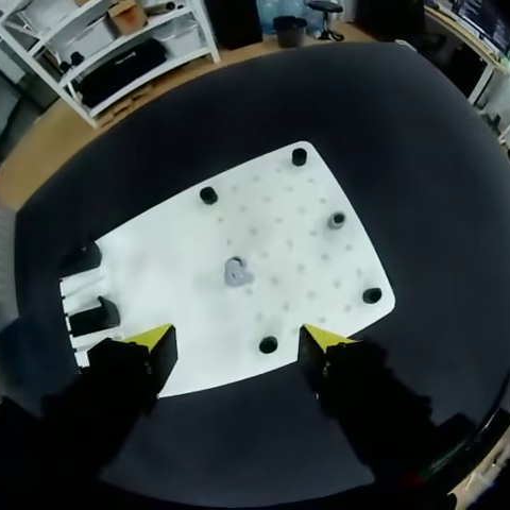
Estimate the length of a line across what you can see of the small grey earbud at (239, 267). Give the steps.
Physical size ≈ 1.8 cm
Opposite edges: (239, 257), (239, 286)
Apparent size = 286 − 257 = 29 px
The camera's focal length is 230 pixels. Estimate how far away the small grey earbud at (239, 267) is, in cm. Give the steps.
Depth = focal length × physical size / apparent size = 230 × 1.8 / 29 = 14.3 cm
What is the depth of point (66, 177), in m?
0.24
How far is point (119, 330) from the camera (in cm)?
16.7
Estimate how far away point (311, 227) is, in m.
0.16
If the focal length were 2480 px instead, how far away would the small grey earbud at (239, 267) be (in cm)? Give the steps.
Depth = focal length × physical size / apparent size = 2480 × 1.8 / 29 = 153.9 cm
